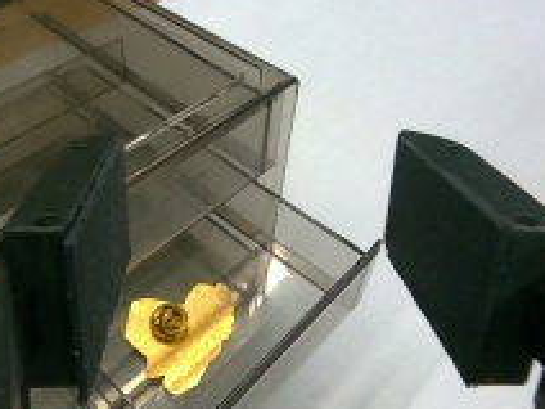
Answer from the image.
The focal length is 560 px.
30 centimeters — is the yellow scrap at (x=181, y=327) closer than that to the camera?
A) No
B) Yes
B
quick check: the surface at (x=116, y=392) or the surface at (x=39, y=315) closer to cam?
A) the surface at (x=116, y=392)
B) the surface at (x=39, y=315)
B
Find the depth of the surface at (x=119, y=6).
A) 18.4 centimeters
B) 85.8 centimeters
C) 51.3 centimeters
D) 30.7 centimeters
A
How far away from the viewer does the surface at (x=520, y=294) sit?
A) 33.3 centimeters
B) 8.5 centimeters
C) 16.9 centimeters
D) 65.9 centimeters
B
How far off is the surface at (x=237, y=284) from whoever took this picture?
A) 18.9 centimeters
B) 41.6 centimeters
A
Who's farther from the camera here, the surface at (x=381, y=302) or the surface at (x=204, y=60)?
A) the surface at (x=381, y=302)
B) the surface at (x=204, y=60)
A
